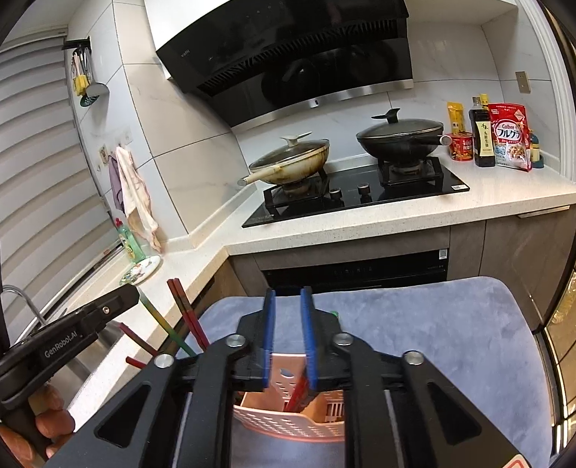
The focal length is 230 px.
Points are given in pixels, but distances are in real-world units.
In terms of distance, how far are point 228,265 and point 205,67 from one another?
75.1 cm

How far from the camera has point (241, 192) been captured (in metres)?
1.122

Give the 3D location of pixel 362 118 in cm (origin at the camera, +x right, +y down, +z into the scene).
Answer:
(34.5, -53.3, 93.9)

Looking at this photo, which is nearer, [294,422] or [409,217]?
[294,422]

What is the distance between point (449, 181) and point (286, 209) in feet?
1.868

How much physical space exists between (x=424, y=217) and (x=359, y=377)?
0.557m

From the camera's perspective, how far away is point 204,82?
73.7cm

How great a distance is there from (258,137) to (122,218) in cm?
77.2

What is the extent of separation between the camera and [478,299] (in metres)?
0.307

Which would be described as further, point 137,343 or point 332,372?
point 137,343

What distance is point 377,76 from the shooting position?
750mm

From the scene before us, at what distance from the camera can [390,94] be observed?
0.839 meters

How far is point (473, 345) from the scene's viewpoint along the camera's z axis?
0.242 metres

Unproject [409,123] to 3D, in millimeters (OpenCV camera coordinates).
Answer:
(388, -353, 608)

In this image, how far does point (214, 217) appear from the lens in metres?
0.910

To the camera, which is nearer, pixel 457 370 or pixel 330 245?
pixel 457 370

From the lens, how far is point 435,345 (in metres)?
0.280
